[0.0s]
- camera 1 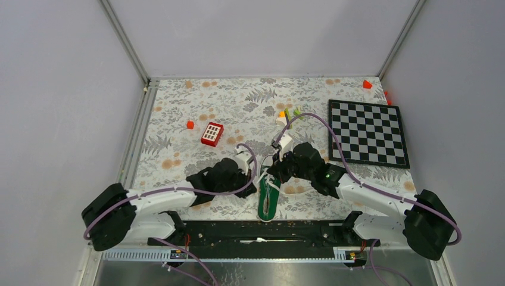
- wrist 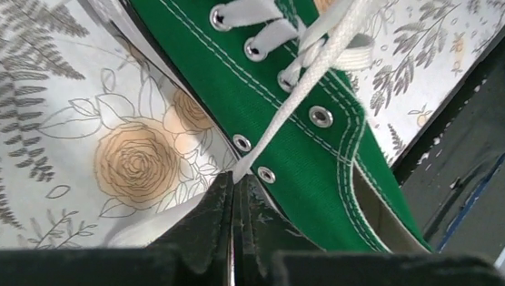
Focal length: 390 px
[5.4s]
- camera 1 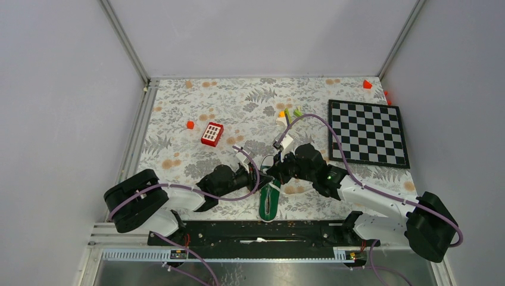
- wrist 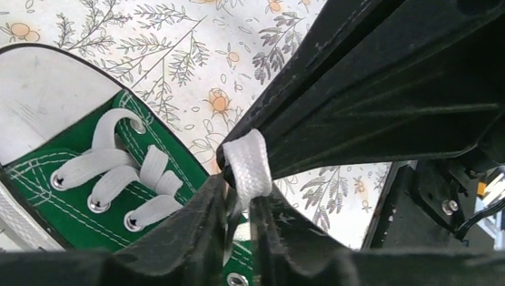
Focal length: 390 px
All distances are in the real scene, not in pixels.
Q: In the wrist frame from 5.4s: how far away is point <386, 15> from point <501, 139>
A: 58 millimetres
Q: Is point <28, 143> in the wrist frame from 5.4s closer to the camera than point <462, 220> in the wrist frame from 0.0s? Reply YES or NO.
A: YES
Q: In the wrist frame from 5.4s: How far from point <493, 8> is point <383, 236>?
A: 266 millimetres
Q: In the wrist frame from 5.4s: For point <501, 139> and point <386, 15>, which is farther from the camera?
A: point <501, 139>
